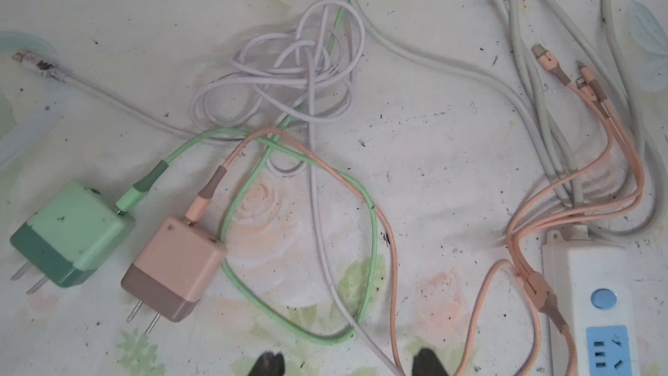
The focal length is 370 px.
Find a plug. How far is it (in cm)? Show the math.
Location: (68, 237)
Edges: (36, 213), (93, 270)
Apparent size = √((93 - 36)² + (270 - 213)²) = 81 px
True size ≈ 4.3 cm
Depth = focal length × true size / apparent size = 370 × 4.3 / 81 = 19.6 cm
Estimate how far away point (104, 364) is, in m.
0.227
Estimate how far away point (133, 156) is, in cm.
24.8
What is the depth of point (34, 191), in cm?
23.5
